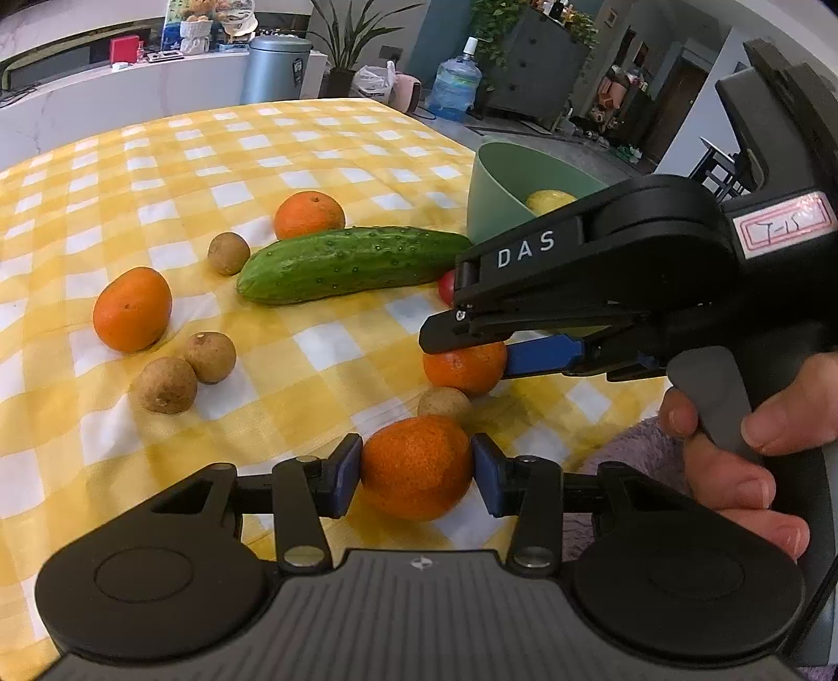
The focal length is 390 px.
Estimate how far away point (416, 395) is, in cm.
20.5
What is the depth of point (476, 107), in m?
2.34
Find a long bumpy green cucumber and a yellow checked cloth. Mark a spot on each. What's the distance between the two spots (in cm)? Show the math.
Long bumpy green cucumber: at (318, 265), depth ~ 20.8 cm
Yellow checked cloth: at (109, 204), depth ~ 22.4 cm
Offset in the image plane ~ 20.7 cm
Depth offset = 22.4 - 20.8 = 1.6 cm
Straight-line distance = sqrt(offset in the image plane**2 + depth offset**2) = sqrt(20.7**2 + 1.6**2) = 20.8 cm
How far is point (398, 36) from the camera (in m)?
1.79
